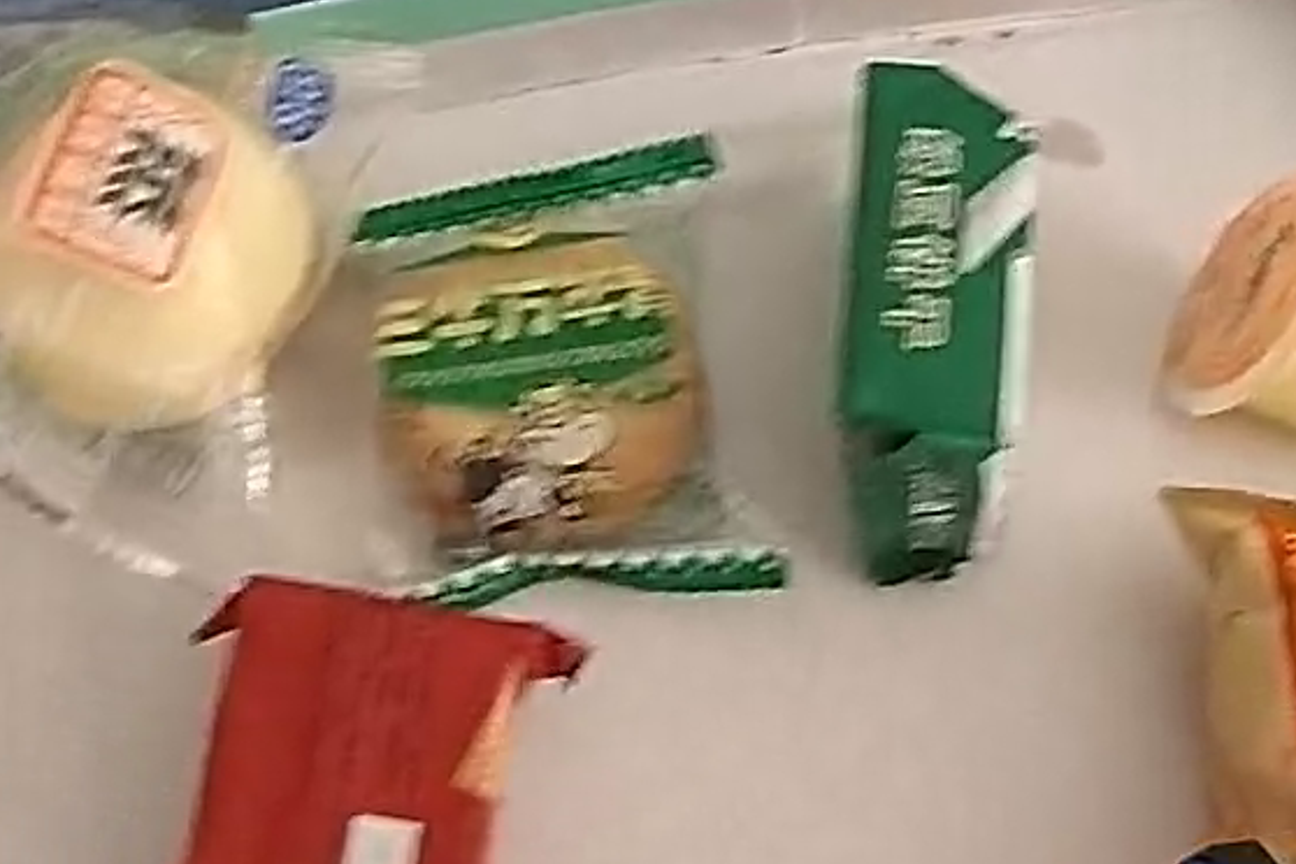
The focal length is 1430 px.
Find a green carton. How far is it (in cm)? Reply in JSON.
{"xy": [930, 321], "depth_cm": 18.9}
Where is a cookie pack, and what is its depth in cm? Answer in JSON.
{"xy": [546, 372], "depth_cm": 21.4}
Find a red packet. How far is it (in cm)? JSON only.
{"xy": [347, 844], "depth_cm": 17.9}
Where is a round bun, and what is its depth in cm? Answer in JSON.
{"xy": [138, 252], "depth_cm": 20.1}
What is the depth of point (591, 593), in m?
0.22
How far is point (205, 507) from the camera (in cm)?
23.1
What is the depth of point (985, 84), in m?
0.26
